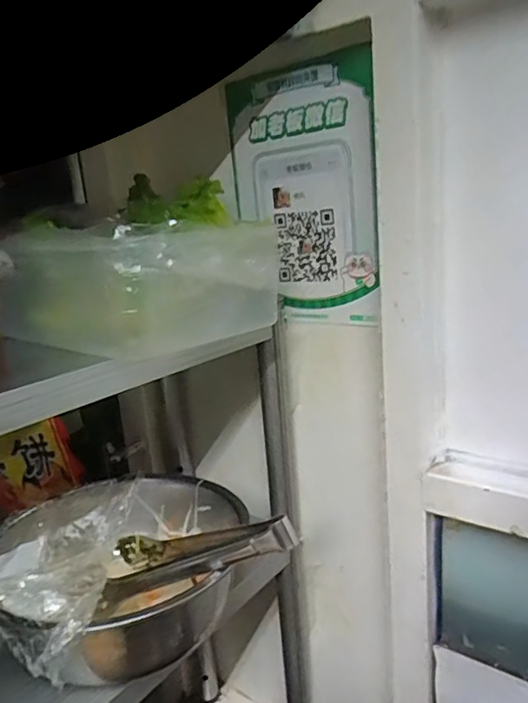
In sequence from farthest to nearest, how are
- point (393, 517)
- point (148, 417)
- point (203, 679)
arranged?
point (203, 679) > point (148, 417) > point (393, 517)

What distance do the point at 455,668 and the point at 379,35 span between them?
1.898ft

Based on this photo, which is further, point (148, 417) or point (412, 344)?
point (148, 417)

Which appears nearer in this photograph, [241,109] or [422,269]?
[422,269]

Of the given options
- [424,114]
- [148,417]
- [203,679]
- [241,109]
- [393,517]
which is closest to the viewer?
[424,114]

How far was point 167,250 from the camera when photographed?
379 millimetres

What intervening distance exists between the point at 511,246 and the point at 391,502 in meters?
0.27

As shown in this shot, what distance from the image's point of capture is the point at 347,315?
555 mm

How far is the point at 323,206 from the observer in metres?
0.55

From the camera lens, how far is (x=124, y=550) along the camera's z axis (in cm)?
55.6

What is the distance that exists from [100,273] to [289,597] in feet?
1.49

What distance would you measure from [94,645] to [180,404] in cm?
31.9

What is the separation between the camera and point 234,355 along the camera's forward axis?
62.8 centimetres

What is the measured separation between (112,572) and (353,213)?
1.400ft

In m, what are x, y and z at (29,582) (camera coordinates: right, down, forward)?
(-0.185, 0.182, 0.433)

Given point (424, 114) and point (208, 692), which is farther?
point (208, 692)

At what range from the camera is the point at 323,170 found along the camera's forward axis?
0.54 metres

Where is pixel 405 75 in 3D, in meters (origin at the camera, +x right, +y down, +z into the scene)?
(0.111, -0.216, 0.429)

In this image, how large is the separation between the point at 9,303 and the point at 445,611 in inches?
19.60

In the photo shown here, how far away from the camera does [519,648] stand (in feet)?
1.63

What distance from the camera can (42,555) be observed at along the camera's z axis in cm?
49.1

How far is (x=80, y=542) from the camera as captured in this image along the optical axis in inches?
20.98

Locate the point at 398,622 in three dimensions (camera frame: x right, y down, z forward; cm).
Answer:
(13.3, 26.9, 54.5)
